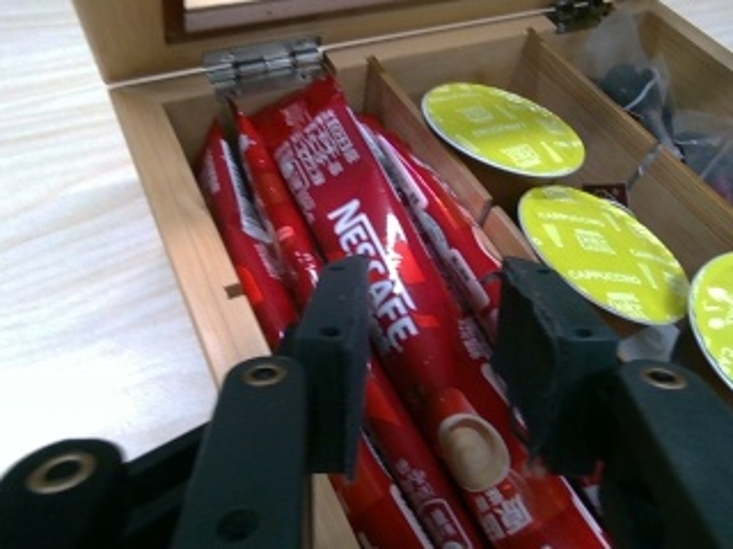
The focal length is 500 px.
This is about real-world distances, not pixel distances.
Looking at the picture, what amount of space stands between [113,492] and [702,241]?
0.166 m

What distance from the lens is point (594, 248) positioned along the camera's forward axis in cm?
12.9

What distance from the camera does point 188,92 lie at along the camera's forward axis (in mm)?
146

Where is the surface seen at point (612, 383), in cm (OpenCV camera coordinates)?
(3.4, 1.5, 6.6)

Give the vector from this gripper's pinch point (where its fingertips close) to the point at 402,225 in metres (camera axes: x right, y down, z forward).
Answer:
(-0.008, -0.019, 0.003)

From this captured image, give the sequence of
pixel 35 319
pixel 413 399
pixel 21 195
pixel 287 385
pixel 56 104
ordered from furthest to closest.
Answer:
1. pixel 56 104
2. pixel 21 195
3. pixel 35 319
4. pixel 413 399
5. pixel 287 385

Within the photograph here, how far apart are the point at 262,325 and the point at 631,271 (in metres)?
0.095

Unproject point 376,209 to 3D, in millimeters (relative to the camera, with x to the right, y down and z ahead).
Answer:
(3, -15, 118)

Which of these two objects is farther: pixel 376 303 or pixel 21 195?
pixel 21 195

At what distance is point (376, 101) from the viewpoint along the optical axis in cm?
16.5

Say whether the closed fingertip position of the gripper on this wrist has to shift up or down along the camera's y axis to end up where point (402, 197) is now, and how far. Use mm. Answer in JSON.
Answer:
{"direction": "up", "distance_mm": 28}

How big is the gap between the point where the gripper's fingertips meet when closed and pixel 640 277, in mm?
57

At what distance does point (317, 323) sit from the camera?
0.074 meters

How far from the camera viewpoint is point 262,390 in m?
0.064

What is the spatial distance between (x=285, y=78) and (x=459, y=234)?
7.9cm

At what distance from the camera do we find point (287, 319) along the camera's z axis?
4.64 inches

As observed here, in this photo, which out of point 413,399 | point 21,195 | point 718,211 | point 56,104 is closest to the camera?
point 413,399

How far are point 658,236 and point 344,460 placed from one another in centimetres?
14.0

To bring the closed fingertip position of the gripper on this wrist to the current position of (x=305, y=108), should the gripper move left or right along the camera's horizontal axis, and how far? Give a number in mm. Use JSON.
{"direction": "left", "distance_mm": 33}

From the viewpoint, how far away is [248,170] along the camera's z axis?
0.140 meters

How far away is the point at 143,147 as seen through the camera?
13.3 cm

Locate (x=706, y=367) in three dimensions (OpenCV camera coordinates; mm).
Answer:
(78, 21, 109)

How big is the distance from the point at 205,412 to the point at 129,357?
1.37 inches

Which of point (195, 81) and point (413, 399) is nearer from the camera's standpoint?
point (413, 399)

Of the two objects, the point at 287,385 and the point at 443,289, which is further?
the point at 443,289

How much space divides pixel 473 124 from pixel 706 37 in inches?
5.31

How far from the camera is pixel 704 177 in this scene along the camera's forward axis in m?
0.173
